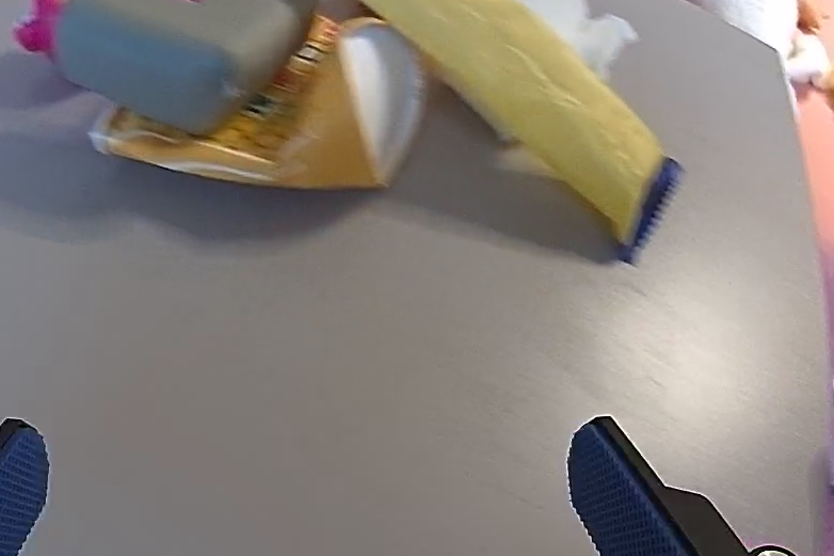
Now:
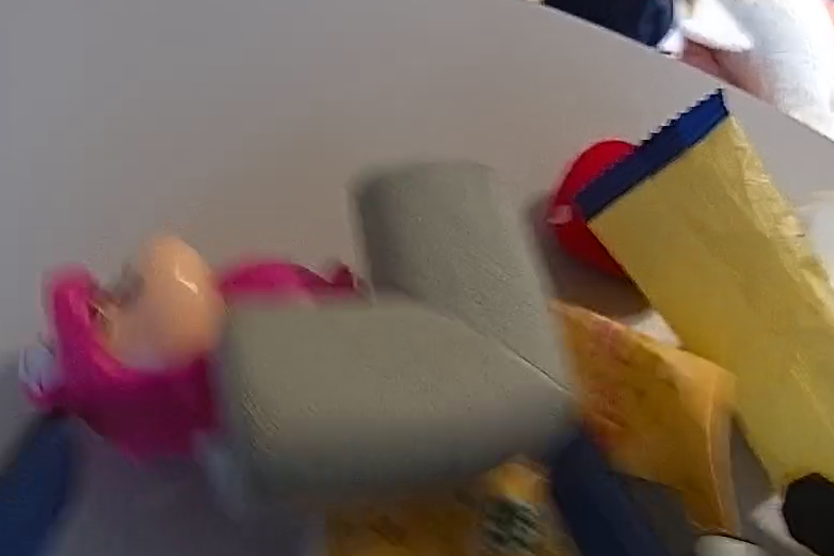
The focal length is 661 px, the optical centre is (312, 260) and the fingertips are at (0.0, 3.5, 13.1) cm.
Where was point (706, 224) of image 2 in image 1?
out of view
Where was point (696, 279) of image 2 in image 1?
out of view
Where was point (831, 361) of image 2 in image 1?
[502, 48]
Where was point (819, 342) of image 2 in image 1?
[490, 31]
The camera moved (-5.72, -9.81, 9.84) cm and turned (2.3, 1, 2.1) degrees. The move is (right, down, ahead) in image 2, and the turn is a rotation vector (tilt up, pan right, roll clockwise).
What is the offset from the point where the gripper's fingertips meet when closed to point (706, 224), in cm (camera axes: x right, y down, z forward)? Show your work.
In image 1: out of view, so can't triangulate
Estimated depth ≈ 13.2 cm
Right of the camera ≈ 9.1 cm
Down from the camera ≈ -0.8 cm
From the fingertips = (right, down, depth) − fingertips = (9.1, -0.8, 13.2) − (0.0, 3.5, 13.1) = (9.1, -4.3, 0.1) cm
Between the fingers? no
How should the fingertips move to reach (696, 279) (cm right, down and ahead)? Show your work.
In image 1: out of view, so can't triangulate
Estimated depth ≈ 13.6 cm
Right of the camera ≈ 9.0 cm
Down from the camera ≈ 0.4 cm
From the fingertips = (right, down, depth) − fingertips = (9.0, 0.4, 13.6) − (0.0, 3.5, 13.1) = (9.0, -3.1, 0.5) cm
Between the fingers? no
